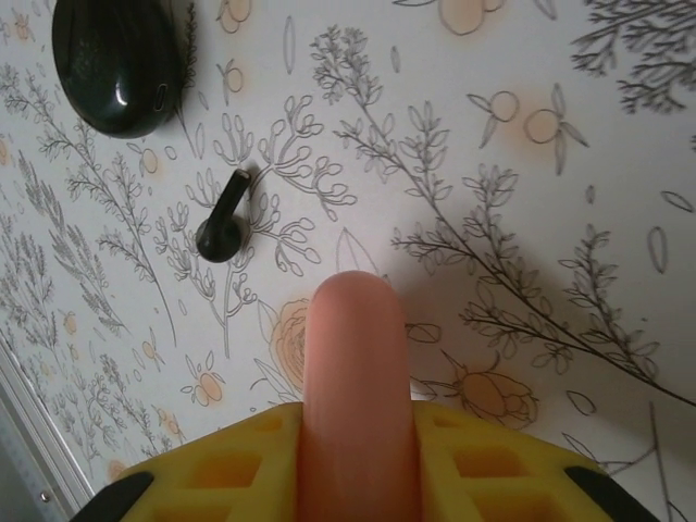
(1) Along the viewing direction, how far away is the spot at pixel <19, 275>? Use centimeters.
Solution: The camera is 25.9 cm from the spot at pixel <19, 275>.
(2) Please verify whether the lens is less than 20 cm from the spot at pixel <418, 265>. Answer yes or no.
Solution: yes
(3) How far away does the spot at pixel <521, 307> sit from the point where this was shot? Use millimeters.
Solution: About 100 mm.
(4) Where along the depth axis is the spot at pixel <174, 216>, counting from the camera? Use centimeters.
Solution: About 16.1 cm.
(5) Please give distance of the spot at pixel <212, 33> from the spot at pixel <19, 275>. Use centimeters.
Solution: Close to 22.4 cm.
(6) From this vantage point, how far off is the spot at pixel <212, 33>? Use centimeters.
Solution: It's 12.8 cm away.
